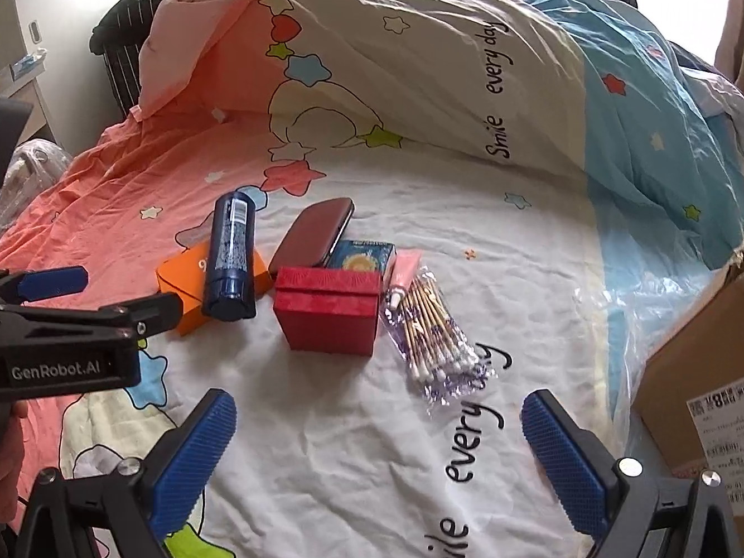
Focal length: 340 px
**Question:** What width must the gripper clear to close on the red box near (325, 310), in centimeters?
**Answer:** approximately 6.7 centimeters

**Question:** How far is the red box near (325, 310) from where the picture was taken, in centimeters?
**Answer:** approximately 21.4 centimeters

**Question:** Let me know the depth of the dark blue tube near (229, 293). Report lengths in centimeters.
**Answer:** approximately 23.7 centimeters

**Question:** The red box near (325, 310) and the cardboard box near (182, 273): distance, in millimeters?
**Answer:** approximately 170 millimeters

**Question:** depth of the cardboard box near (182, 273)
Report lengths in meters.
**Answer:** approximately 0.286 meters

